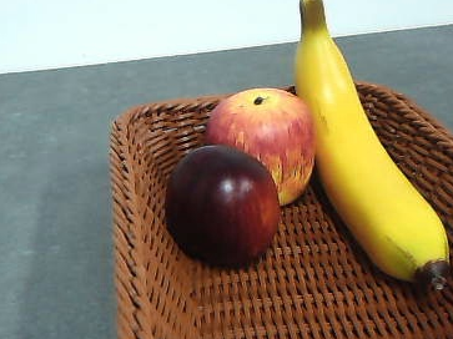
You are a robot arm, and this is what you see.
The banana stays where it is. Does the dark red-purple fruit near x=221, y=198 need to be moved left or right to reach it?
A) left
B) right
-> B)
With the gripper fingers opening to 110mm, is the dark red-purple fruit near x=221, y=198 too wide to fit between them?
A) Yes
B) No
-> B)
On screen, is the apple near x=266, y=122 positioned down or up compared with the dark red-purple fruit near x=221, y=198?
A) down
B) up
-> B)
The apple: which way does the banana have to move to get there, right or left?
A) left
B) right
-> A)
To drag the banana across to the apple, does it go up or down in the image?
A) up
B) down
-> A)
